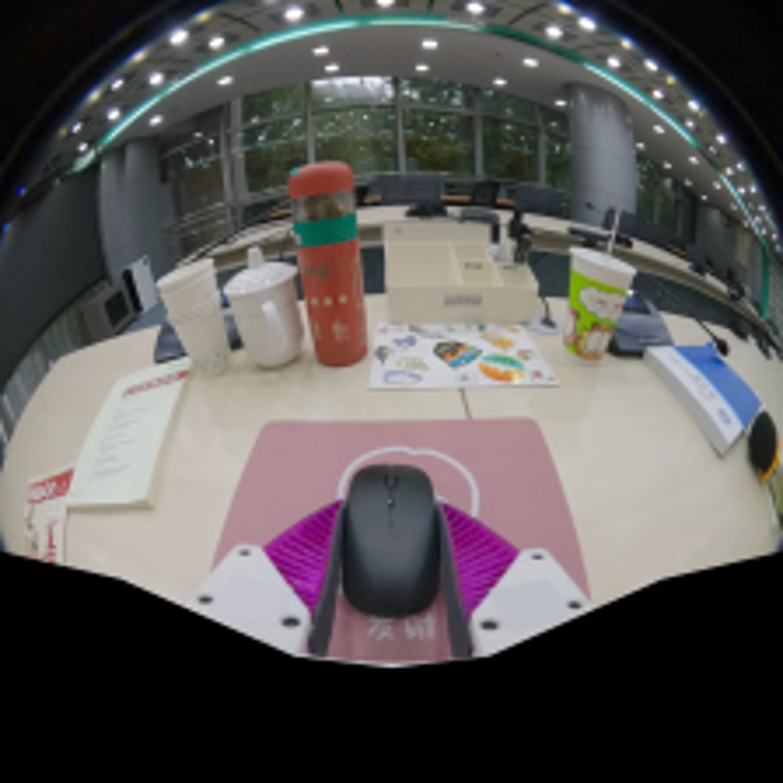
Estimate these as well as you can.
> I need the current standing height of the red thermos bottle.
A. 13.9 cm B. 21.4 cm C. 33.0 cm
B.
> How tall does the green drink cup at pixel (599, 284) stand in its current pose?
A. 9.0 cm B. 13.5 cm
B.
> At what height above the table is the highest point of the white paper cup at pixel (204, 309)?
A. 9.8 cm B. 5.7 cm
A.
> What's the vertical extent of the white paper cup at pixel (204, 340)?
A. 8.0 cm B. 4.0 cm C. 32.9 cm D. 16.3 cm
A.
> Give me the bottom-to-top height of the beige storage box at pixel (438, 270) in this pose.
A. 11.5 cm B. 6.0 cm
A.
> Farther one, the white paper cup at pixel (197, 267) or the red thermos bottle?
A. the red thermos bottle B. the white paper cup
B.
